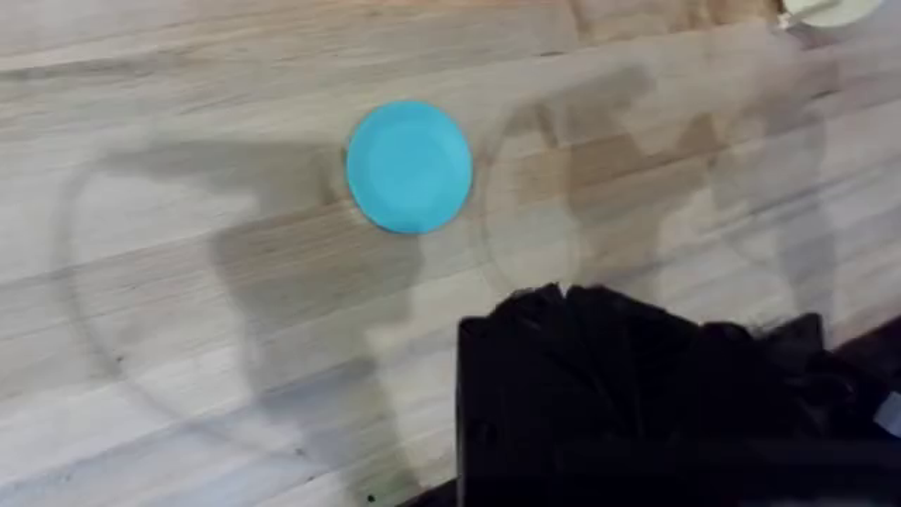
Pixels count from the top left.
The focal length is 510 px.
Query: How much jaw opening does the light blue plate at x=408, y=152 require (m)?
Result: 0.113 m
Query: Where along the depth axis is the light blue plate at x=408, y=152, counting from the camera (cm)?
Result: 45.2 cm
